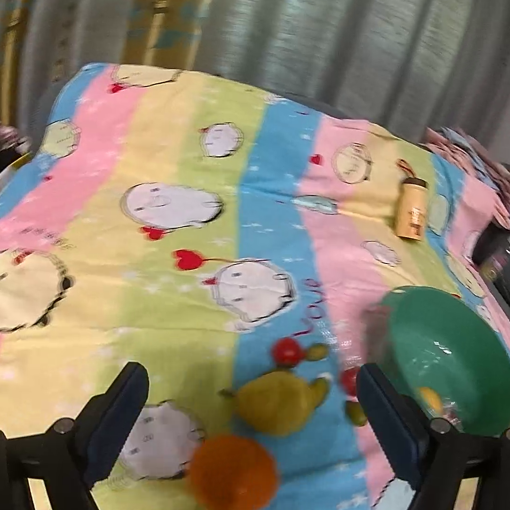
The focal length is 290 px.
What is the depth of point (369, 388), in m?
0.097
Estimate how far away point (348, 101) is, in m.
0.875
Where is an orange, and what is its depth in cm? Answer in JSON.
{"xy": [232, 474], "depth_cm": 15.6}
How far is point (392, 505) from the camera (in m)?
0.185
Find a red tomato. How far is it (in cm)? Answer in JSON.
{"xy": [287, 353], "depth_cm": 27.2}
